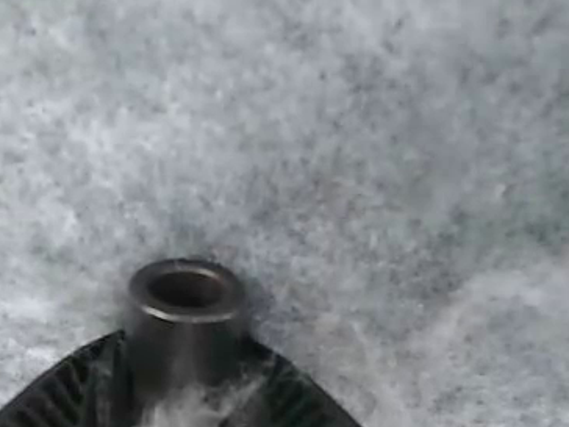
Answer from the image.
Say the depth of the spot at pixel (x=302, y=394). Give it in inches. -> ~4.2 in
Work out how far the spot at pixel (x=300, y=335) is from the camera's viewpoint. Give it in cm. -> ~11.9 cm
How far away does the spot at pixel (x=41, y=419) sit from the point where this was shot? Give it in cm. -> ~9.5 cm
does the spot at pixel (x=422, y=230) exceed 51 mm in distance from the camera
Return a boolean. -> true
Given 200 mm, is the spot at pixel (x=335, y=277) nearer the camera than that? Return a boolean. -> true
